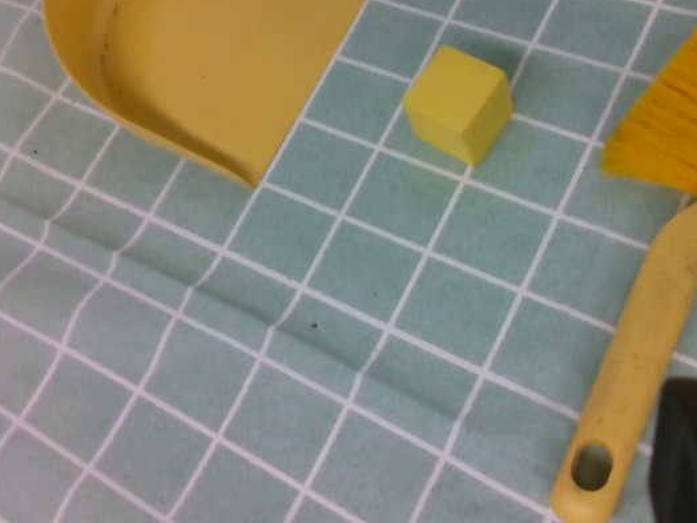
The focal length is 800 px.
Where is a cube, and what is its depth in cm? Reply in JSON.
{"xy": [460, 104], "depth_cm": 35.0}
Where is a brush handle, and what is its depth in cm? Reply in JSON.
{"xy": [653, 322], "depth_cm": 31.5}
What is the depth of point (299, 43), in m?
0.422
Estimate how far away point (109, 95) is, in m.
0.433
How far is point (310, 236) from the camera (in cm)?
38.1
